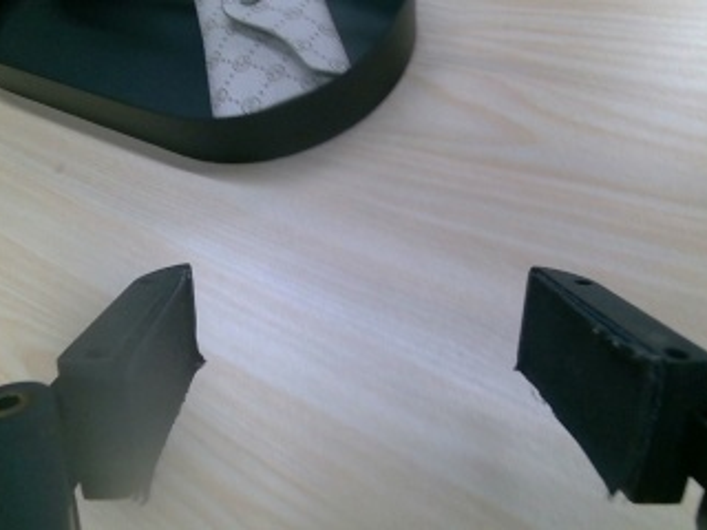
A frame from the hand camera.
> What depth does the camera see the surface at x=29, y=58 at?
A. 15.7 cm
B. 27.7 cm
B
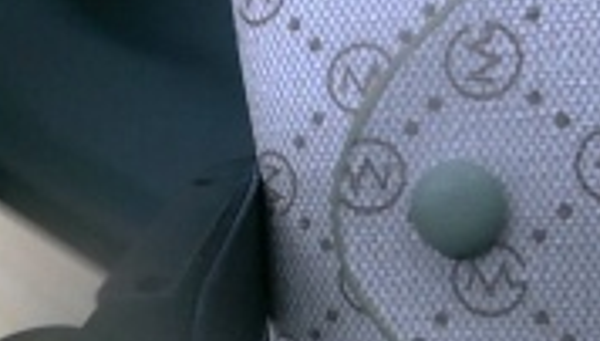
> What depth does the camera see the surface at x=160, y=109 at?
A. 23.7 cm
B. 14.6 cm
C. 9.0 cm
A
